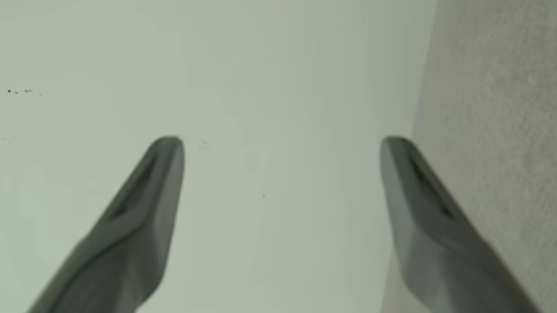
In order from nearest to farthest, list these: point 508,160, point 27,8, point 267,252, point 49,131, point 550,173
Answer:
1. point 550,173
2. point 508,160
3. point 27,8
4. point 49,131
5. point 267,252

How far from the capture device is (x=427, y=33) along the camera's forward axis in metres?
0.631

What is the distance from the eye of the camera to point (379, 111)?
0.706 m

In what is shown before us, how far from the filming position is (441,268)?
3.11 inches

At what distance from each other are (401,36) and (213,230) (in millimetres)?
447

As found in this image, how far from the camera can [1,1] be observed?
602 mm

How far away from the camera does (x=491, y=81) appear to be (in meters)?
0.290

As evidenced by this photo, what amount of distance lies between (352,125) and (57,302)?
667mm

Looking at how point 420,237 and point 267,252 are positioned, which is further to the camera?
point 267,252

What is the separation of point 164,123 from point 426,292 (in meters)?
0.665

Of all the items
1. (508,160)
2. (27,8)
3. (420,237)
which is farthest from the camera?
(27,8)

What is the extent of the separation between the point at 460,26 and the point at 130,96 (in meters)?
0.482

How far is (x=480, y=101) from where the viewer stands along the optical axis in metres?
0.308

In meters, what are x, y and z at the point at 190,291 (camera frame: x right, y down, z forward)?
(-0.167, 0.252, 0.951)

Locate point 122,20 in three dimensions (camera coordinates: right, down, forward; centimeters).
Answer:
(-20.0, -17.4, 62.1)

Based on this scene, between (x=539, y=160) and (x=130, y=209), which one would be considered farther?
(x=539, y=160)

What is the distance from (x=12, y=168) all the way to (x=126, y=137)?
193mm

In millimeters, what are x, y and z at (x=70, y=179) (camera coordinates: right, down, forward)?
(-327, 35, 777)

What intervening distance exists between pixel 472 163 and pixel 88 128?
1.868ft

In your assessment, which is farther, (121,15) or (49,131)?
(49,131)

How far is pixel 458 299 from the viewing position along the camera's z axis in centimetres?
7.5

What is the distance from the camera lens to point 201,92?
686 mm

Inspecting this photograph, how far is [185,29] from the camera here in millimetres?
628
